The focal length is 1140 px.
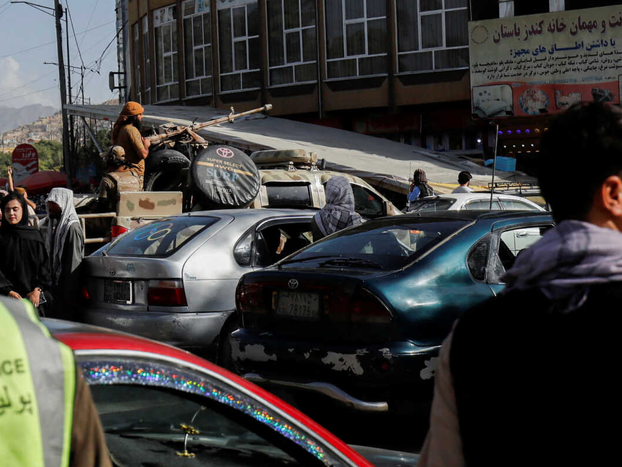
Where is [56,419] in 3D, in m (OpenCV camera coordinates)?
(-0.39, 0.29, 1.74)

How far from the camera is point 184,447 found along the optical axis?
11.6 feet

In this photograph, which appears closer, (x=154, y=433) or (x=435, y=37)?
(x=154, y=433)

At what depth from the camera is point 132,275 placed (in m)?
9.51

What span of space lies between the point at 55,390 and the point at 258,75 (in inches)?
1352

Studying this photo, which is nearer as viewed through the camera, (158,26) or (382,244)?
(382,244)

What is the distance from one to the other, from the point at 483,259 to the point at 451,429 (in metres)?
5.77

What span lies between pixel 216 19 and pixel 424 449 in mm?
35253

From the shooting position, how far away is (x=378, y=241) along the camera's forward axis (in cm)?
807

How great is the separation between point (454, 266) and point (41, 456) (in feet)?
20.4

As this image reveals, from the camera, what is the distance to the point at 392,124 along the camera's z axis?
1323 inches

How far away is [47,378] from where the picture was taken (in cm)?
173

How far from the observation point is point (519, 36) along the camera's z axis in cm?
2977

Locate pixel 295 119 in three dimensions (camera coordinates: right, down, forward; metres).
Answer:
(-0.50, -3.55, 35.46)

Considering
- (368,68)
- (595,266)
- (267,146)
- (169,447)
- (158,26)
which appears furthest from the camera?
(158,26)

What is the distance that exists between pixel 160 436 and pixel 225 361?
5555 mm

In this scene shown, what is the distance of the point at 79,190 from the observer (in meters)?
33.1

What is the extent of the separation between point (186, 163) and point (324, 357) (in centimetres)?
839

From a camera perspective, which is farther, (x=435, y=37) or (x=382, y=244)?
(x=435, y=37)

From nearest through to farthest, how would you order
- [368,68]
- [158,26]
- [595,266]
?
[595,266] → [368,68] → [158,26]

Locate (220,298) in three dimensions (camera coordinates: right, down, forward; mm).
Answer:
(-754, 543, 9513)

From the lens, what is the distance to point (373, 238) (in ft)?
26.8

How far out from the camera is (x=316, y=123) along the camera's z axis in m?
34.5
